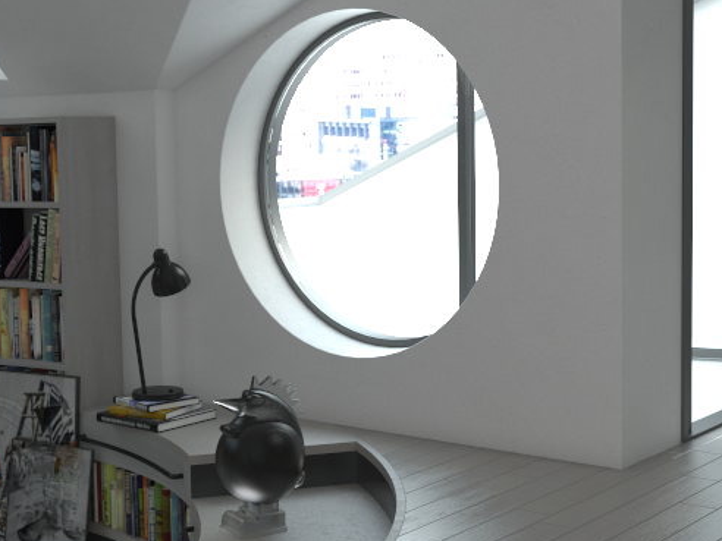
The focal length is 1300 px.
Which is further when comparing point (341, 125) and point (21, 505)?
point (341, 125)

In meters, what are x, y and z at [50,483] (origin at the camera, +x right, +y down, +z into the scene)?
(-1.43, 0.98, 5.92)

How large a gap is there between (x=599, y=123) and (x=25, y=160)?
2.75m

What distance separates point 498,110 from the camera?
197 inches

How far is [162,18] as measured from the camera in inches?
209

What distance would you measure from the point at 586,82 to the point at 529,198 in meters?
0.49

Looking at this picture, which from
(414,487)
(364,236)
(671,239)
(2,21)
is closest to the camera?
(414,487)

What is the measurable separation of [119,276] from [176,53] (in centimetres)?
120

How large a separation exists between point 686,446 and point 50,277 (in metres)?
2.90

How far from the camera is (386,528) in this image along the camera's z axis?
4710 mm

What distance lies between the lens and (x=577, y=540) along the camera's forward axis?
4003 millimetres

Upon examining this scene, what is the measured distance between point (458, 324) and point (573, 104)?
0.99 metres

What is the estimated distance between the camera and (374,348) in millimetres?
5736

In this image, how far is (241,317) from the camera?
5.92m

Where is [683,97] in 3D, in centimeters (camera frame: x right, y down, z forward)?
(124, -67, 513)

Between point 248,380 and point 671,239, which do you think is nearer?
point 671,239

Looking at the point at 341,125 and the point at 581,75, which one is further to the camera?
the point at 341,125

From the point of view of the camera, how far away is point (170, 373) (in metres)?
6.11

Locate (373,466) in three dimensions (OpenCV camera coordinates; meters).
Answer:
(0.05, 0.76, 5.09)

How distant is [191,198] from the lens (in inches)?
238

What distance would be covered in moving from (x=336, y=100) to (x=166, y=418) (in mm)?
30756

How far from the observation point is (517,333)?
16.6ft

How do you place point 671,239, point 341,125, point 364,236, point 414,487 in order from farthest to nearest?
point 341,125, point 364,236, point 671,239, point 414,487
